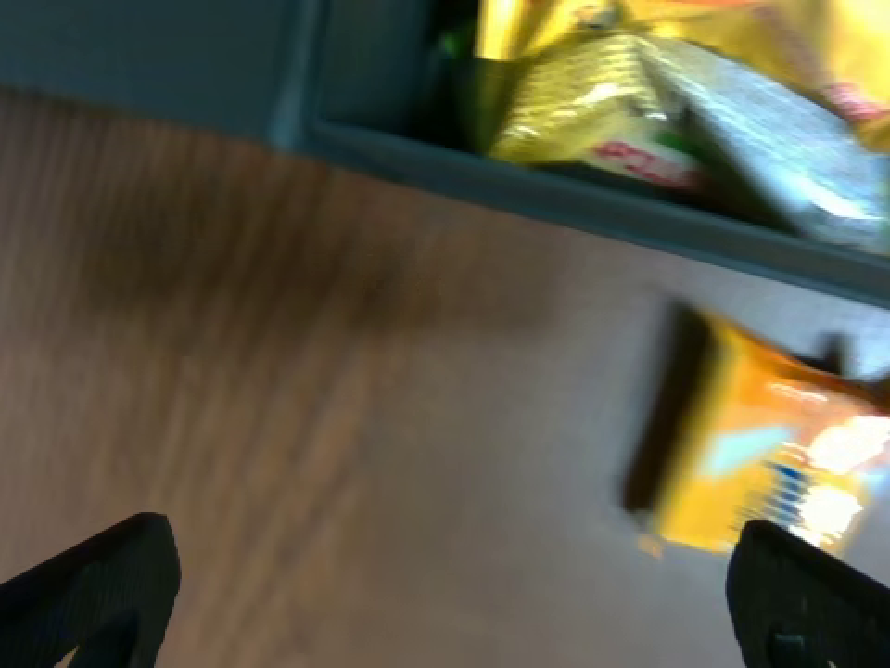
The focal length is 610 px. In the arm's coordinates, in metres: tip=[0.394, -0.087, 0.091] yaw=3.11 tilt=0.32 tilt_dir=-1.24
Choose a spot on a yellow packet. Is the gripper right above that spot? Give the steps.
Yellow packet: pixel (879, 56)
Going straight down, the gripper lands at: (483, 393)
Error right in the image: about 0.087 m
Error up in the image: about 0.088 m
Image right, in the arm's axes = (cos(yaw), sin(yaw)) = (cos(3.11), sin(3.11)) = (-1.000, 0.032)
Image up, in the arm's axes = (-sin(yaw), cos(yaw)) = (-0.032, -1.000)
Move = error right * image right + error up * image up = 0.087 * (-1.000, 0.032) + 0.088 * (-0.032, -1.000) = (-0.090, -0.085) m
New position = tip + move = (0.394, -0.087) + (-0.090, -0.085) = (0.304, -0.172) m
Length of the move = sqrt((-0.090)^2 + (-0.085)^2) = 0.124 m
Lined up (within 0.02 m)? 0.124 >= 0.02, so no
